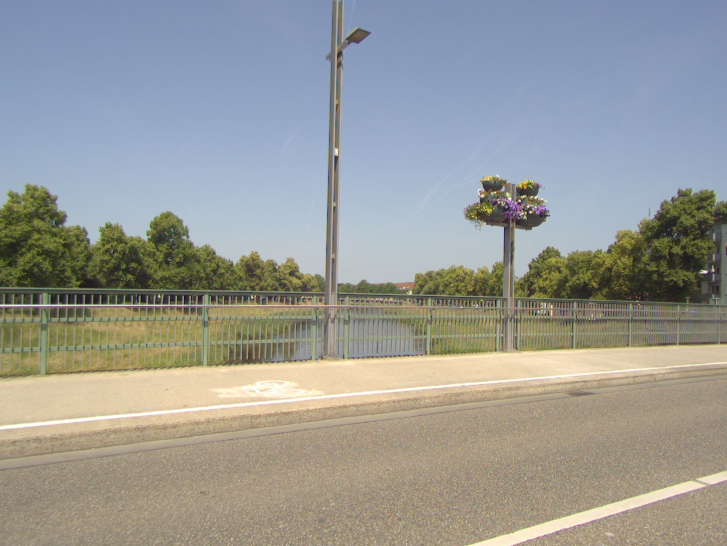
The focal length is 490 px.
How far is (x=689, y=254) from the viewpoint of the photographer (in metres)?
69.5

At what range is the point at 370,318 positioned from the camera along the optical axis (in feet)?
33.8

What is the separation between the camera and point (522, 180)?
12573mm

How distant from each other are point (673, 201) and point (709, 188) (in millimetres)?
4696

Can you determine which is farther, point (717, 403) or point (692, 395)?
point (692, 395)

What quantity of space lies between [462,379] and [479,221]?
5.01 meters

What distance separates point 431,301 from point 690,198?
74544 millimetres

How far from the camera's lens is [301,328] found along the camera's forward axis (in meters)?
9.23

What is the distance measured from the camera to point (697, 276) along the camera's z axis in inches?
3022

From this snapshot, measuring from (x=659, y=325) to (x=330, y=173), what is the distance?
1199 cm

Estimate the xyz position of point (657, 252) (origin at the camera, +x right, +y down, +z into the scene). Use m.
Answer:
(40.38, -2.63, 70.92)

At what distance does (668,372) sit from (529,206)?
14.8 ft

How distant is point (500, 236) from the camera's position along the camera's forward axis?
12.4 metres

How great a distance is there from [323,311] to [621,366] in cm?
586

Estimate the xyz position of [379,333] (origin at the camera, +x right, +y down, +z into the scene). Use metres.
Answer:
(0.31, 1.24, 10.44)

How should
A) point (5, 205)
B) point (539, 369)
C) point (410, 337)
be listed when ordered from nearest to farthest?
point (539, 369), point (410, 337), point (5, 205)

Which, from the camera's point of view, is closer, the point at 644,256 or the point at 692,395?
the point at 692,395

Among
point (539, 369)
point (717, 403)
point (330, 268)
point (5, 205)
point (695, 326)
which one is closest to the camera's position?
point (717, 403)

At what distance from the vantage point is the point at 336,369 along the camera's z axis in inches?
330

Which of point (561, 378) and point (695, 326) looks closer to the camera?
point (561, 378)

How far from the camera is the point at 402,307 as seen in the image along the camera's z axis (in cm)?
1079

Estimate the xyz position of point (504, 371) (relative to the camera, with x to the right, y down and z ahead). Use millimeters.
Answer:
(2457, 1668, 8815)

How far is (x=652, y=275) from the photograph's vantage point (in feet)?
261
